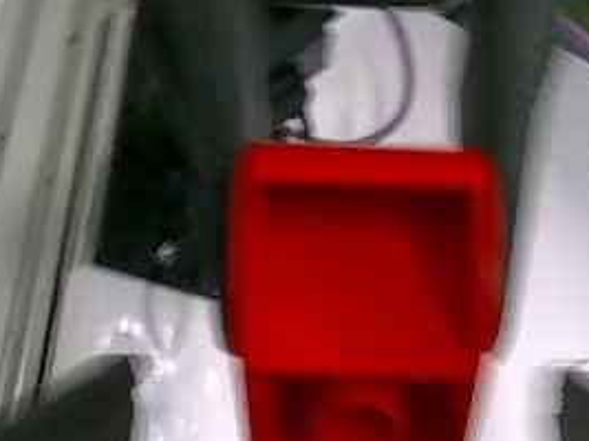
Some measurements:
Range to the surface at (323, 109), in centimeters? 62.8 centimeters.
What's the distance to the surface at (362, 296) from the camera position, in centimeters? 12.7 centimeters.
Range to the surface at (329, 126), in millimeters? 624 millimeters.
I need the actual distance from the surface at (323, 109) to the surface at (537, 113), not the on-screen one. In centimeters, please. 50.7 centimeters.
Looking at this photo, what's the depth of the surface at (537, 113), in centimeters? 12.5 centimeters.
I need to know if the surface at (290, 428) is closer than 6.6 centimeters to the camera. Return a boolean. False
